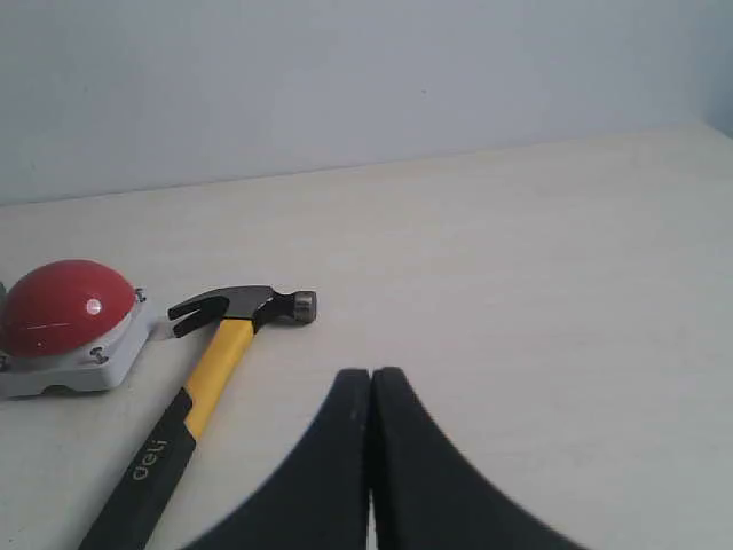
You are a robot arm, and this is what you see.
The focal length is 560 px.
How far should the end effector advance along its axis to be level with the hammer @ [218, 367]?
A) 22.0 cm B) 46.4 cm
A)
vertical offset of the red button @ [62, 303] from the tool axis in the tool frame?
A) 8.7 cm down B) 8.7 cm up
A)
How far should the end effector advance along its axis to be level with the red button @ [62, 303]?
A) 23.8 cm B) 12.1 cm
A)
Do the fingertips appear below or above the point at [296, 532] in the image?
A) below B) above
B)
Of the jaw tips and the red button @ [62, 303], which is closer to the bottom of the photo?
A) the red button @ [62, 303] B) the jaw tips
B)
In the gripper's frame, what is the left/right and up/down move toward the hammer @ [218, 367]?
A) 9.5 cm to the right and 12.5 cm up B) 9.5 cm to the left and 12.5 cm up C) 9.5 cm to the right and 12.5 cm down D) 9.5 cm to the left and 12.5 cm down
D)
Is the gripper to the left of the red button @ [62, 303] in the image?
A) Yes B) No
B)
